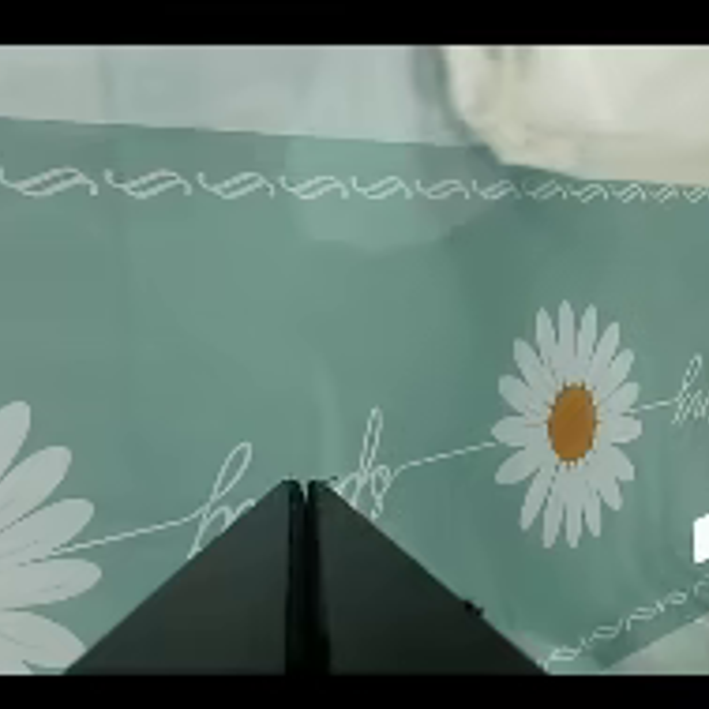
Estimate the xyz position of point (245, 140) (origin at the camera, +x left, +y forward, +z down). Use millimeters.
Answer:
(39, 320, -76)

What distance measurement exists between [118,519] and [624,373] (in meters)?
0.287

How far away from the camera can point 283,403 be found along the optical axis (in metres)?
0.330

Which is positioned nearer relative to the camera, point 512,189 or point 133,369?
point 133,369

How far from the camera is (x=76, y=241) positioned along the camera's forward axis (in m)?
0.278

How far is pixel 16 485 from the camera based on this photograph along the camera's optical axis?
26.5 centimetres

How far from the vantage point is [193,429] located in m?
0.305

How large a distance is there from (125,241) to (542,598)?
263mm

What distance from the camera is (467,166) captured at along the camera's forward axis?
15.57 inches

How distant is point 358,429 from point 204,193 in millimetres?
110

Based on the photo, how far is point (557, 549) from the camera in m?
0.436

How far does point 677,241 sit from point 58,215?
35.2cm

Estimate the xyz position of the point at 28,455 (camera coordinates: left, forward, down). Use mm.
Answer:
(98, 267, 31)

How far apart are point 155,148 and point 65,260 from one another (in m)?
0.051

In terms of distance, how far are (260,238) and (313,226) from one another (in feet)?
0.081

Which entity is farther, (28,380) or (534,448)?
(534,448)

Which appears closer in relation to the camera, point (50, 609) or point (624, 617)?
point (50, 609)

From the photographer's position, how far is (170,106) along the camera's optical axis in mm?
301

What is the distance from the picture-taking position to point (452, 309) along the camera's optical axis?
389 mm

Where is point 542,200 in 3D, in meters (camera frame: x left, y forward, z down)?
(-0.088, 0.429, -0.072)

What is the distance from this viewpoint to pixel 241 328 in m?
0.318
